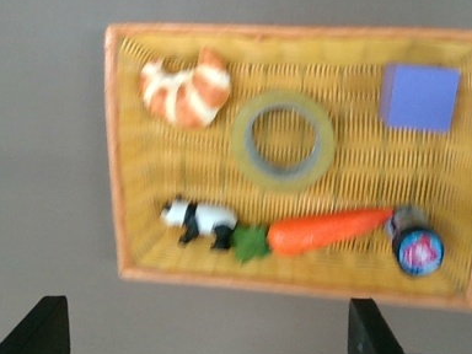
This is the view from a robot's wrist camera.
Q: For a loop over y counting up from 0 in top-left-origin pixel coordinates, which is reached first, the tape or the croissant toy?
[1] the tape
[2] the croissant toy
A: 2
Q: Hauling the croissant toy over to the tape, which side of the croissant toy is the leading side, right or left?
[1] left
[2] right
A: 2
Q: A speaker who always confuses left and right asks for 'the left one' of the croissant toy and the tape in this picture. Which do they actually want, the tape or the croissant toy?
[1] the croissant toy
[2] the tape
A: 2
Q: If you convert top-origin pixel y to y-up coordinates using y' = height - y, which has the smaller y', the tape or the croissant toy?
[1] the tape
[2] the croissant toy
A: 1
